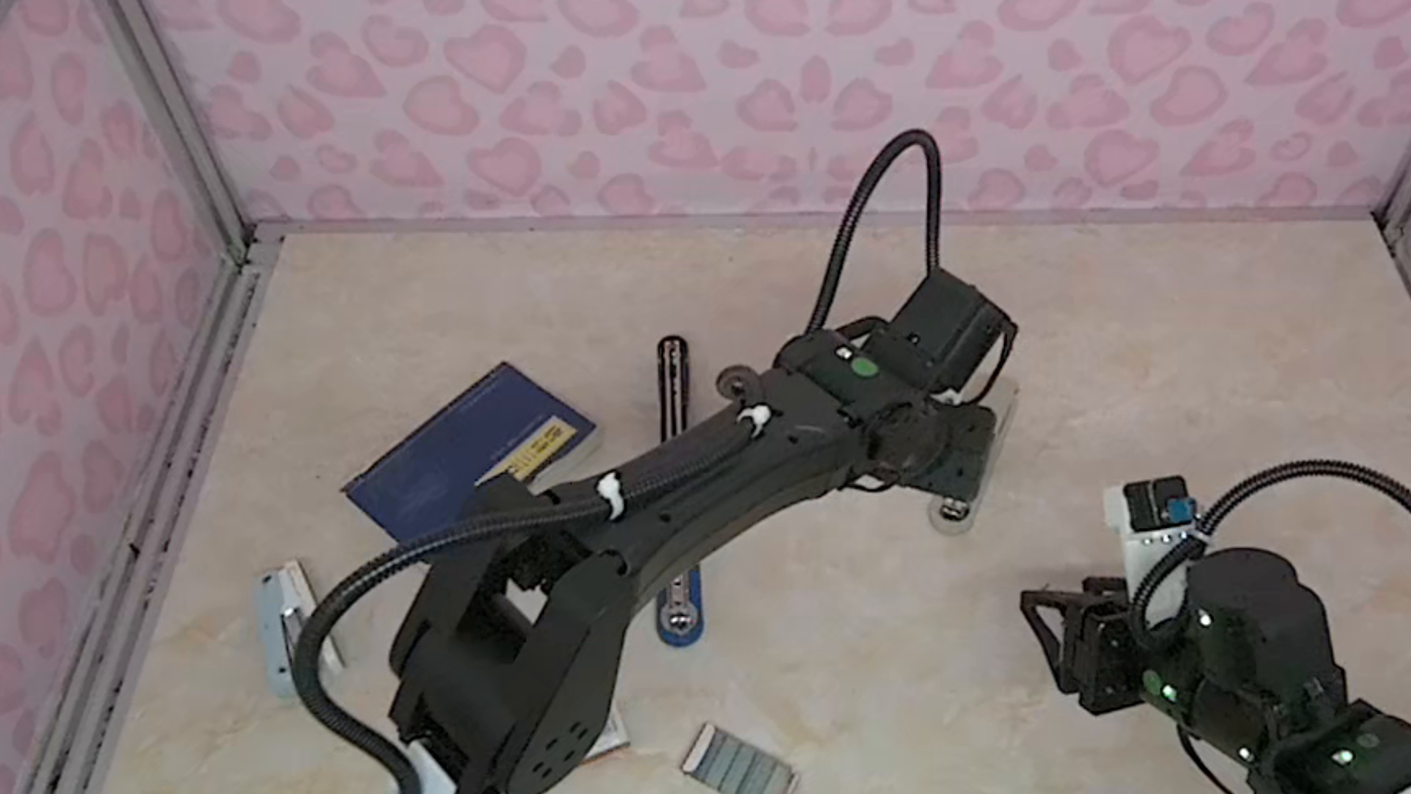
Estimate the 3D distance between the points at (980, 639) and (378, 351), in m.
0.597
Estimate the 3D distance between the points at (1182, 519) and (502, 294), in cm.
68.6
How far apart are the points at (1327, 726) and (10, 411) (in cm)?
91.7
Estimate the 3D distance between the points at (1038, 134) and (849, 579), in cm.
48.4
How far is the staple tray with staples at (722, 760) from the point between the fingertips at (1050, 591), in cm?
26.6
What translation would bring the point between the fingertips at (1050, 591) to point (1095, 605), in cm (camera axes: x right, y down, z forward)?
0.7, -1.0, -8.9
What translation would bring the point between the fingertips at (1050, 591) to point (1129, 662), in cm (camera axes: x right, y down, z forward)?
2.4, 2.1, -10.6
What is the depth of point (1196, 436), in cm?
106.8
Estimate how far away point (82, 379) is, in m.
1.015
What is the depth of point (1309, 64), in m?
1.132
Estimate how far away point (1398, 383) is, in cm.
111.4
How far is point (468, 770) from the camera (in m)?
0.551
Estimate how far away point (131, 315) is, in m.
1.088
